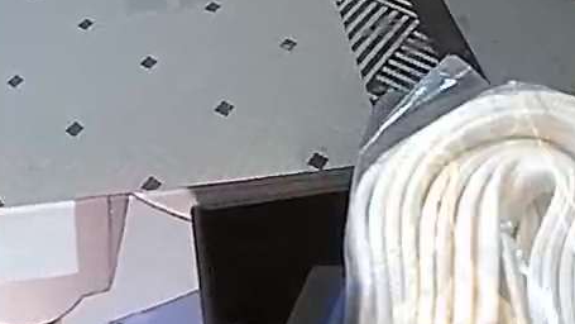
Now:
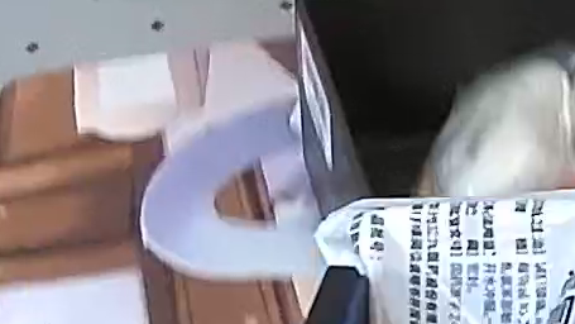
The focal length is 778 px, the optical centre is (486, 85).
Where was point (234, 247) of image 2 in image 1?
out of view
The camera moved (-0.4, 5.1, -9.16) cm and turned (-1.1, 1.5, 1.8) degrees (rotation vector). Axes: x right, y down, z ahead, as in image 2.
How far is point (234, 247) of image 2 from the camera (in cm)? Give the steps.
Same point in image 1: out of view, so can't triangulate
Estimated depth ≈ 24.8 cm
